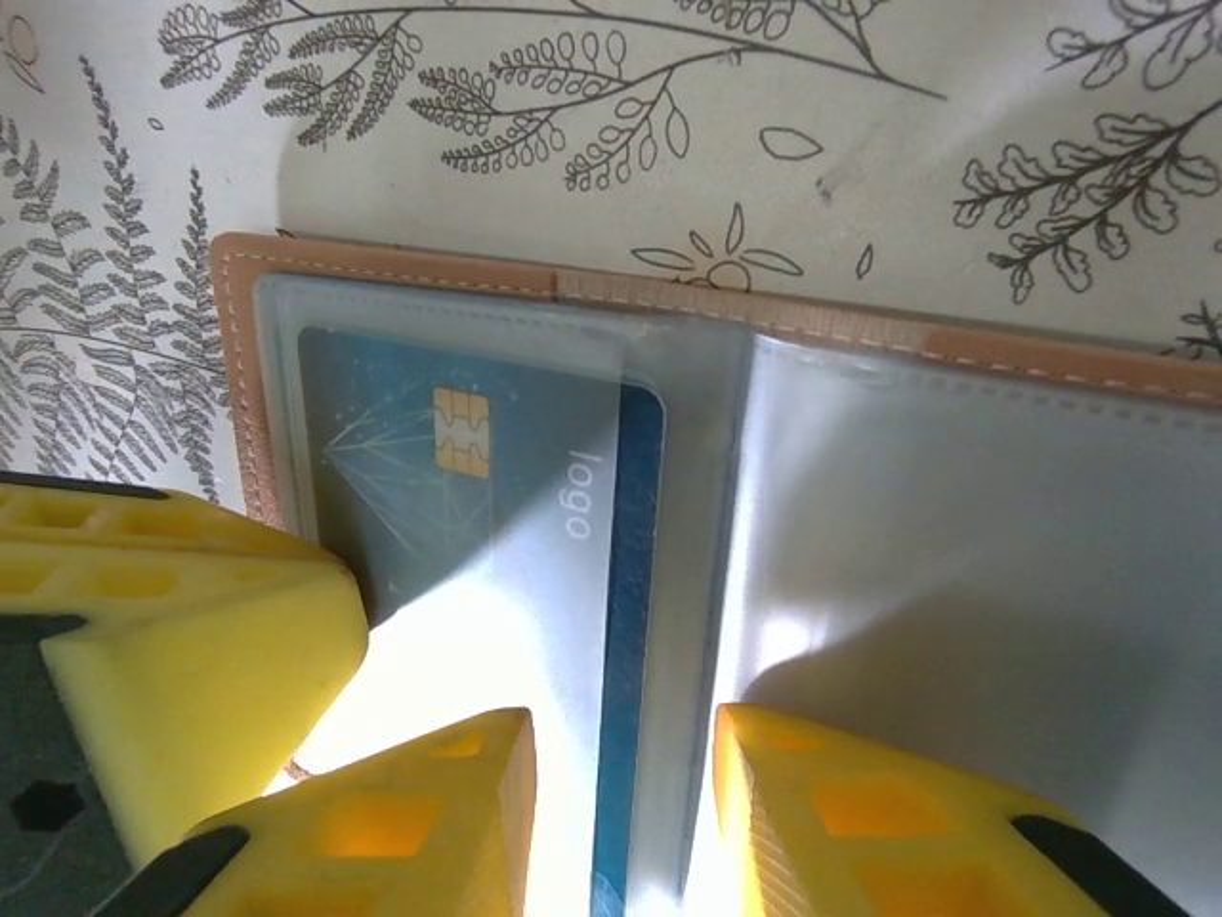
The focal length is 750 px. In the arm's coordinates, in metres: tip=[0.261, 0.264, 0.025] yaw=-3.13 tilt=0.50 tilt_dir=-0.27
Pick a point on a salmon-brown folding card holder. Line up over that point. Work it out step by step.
Salmon-brown folding card holder: at (625, 505)
Spot straight below the gripper: (659, 698)
Offset right in the image ≈ -0.004 m
Offset up in the image ≈ 0.028 m
Image right, in the arm's axes = (cos(yaw), sin(yaw)) = (cos(-3.13), sin(-3.13)) = (-1.000, -0.012)
Image up, in the arm's axes = (-sin(yaw), cos(yaw)) = (0.012, -1.000)
Move = offset right * image right + offset up * image up = -0.004 * (-1.000, -0.012) + 0.028 * (0.012, -1.000) = (0.004, -0.028) m
Target = tip + move = (0.261, 0.264) + (0.004, -0.028) = (0.265, 0.236) m
Distance to move = sqrt(0.004^2 + (-0.028)^2) = 0.028 m
Lined up already (within 0.02 m)? 0.028 >= 0.02, so no
